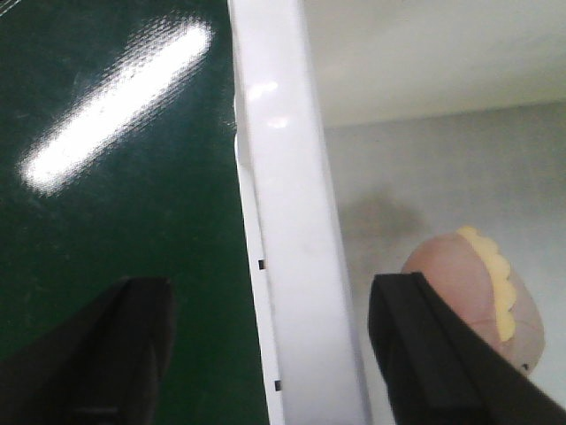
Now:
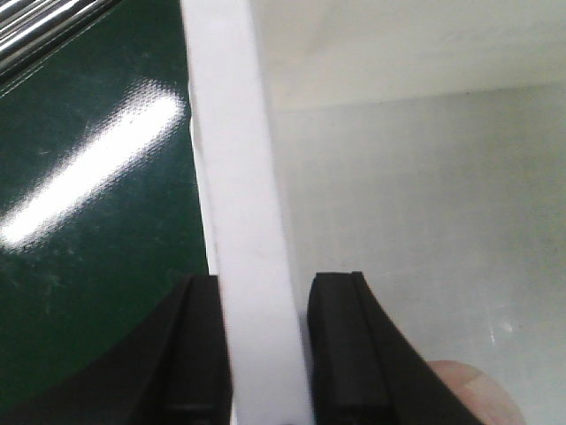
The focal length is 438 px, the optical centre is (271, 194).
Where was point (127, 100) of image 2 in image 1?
[127, 46]
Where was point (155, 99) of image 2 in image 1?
[163, 45]
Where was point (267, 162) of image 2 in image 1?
moved
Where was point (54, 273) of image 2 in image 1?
[34, 274]
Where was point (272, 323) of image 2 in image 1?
moved
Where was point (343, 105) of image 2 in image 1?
[429, 68]
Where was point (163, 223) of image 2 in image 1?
[170, 213]
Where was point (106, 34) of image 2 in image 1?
out of view
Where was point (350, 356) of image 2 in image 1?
on the gripper
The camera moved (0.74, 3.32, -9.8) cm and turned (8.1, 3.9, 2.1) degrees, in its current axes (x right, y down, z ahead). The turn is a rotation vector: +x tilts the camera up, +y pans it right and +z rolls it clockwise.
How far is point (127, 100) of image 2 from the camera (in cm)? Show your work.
In image 1: (127, 46)
Lens distortion: small
Corrected for the turn = (127, 46) rotated by (-8.1, -3.9, -2.1) degrees = (95, 115)
Disparity in x = 95 − 127 = -32 px
Pixels from centre = 95 − 271 = -176 px
Depth = (focal length × move right − pixels from centre × move ahead) ÷ disparity = (438 × 0.74 − (-176) × (-9.8)) ÷ (-32) = (324.12 − 1724.8) ÷ (-32) = -1400.68 ÷ (-32) = 43.8 cm
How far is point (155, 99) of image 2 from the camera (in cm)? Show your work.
In image 1: (163, 45)
Lens distortion: small
Corrected for the turn = (163, 45) rotated by (-8.1, -3.9, -2.1) degrees = (131, 114)
Disparity in x = 131 − 155 = -24 px
Pixels from centre = 131 − 271 = -140 px
Depth = (focal length × move right − pixels from centre × move ahead) ÷ disparity = (438 × 0.74 − (-140) × (-9.8)) ÷ (-24) = (324.12 − 1372) ÷ (-24) = -1047.88 ÷ (-24) = 43.7 cm
